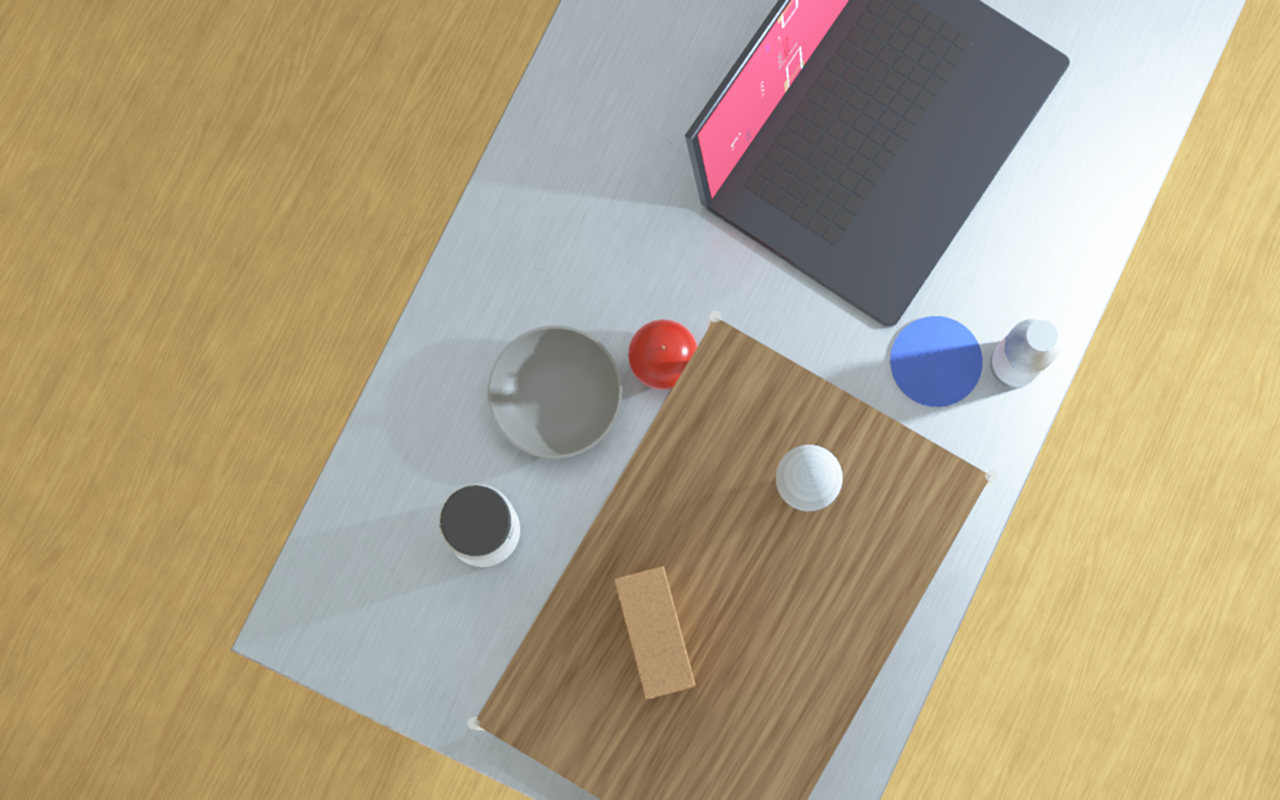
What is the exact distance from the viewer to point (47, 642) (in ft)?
9.80

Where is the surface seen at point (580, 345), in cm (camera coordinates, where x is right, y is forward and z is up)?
(-6.0, 219.7, 5.5)

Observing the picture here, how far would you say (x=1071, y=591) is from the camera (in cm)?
299.4

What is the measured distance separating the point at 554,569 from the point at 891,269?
45.8 centimetres

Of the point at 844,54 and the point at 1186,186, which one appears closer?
the point at 844,54

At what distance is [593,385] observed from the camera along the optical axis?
2.20 meters

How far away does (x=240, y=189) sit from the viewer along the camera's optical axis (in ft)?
10.13

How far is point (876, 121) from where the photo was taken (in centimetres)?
223.9

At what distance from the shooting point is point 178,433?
3033 mm

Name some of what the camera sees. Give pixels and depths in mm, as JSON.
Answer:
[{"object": "bottle", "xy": [1025, 353], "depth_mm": 2082}, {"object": "ball", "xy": [808, 478], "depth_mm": 1838}]

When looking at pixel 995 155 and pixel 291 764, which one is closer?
pixel 995 155

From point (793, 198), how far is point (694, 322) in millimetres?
163

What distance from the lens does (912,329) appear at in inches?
87.12

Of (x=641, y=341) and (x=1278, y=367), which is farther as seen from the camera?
(x=1278, y=367)

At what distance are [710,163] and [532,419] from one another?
31.6 centimetres

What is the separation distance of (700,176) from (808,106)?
0.18 m

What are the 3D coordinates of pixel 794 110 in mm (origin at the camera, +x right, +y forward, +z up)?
(159, 2241, 298)

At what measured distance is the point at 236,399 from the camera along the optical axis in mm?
3040
